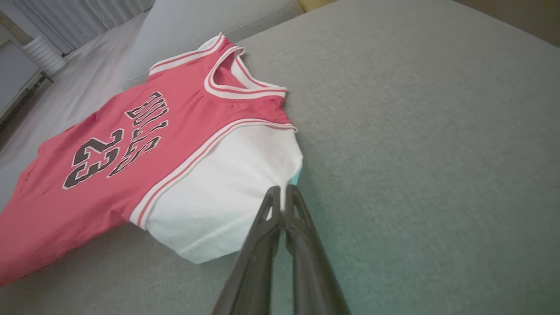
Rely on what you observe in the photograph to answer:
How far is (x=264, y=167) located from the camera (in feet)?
0.458

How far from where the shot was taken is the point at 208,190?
14.6 centimetres

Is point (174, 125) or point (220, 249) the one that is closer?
point (220, 249)

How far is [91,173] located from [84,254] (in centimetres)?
9.4

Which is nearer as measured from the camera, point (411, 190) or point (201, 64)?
point (411, 190)

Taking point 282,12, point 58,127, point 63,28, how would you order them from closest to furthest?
point 282,12, point 58,127, point 63,28

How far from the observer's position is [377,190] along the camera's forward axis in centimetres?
17.1

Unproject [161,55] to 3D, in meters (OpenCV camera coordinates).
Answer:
(-0.317, -0.317, 0.565)

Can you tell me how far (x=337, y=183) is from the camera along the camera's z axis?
0.181 meters

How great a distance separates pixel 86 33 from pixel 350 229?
4.469 m

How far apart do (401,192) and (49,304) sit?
1.130ft

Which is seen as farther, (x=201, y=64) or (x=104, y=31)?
(x=104, y=31)

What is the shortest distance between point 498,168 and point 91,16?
4.411 m

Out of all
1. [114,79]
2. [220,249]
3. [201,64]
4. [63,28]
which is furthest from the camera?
[63,28]

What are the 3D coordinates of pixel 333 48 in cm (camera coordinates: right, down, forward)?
(7.0, -16.6, 28.1)

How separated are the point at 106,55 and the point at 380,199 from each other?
3.023 metres

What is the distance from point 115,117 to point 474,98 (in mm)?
444

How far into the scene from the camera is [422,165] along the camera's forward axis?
0.562 ft

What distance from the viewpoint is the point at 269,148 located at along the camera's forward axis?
6.12 inches

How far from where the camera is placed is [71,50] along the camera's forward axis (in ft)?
9.891

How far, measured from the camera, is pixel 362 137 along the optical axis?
7.76 inches

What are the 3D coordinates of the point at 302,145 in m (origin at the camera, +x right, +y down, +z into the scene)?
(0.021, -0.028, 0.208)

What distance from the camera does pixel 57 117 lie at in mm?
1610
